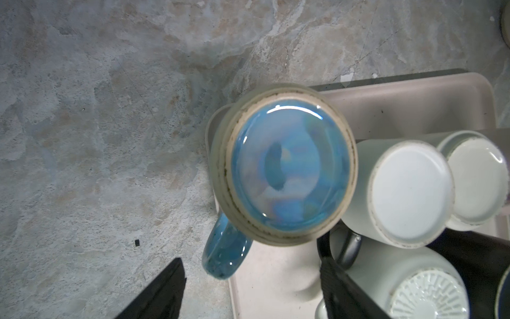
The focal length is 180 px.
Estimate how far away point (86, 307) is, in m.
0.18
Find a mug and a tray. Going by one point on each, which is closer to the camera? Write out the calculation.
Mug: pixel (284, 154), depth ≈ 9.3 cm
Tray: pixel (275, 284), depth ≈ 20.9 cm
Comparison: 9.3 < 20.9
Closer to the camera: mug
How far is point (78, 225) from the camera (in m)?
0.18
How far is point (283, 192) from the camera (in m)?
0.09
